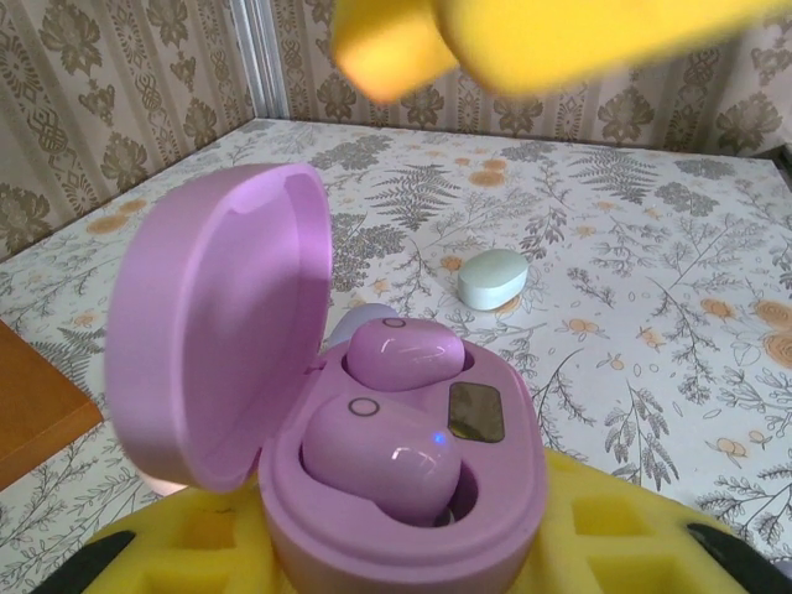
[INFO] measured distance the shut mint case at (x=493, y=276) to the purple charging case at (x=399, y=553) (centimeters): 31
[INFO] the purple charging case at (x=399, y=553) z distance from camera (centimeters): 5
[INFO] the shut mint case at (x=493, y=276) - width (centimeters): 5
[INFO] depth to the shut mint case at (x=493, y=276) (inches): 14
